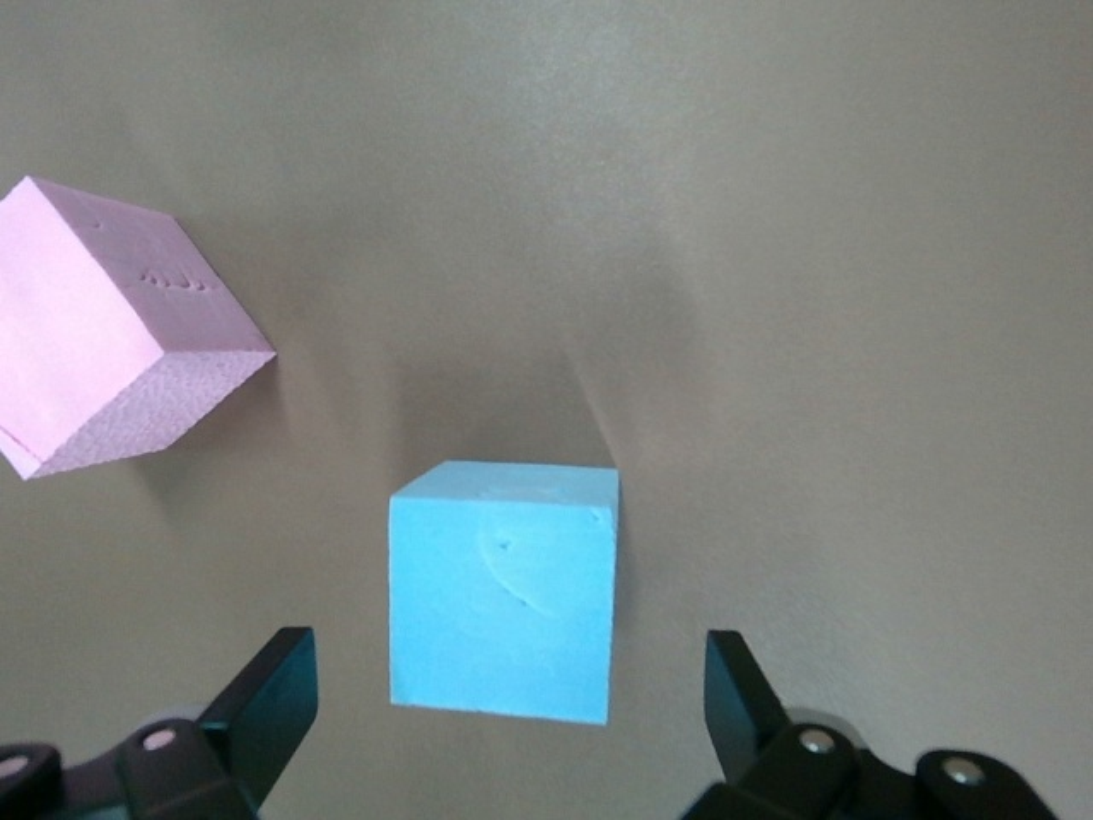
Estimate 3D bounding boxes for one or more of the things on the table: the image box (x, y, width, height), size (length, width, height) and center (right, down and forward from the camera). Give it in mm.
- blue foam cube: [389, 461, 229, 263]; [60, 60, 60]; [-9, 49, 205] mm

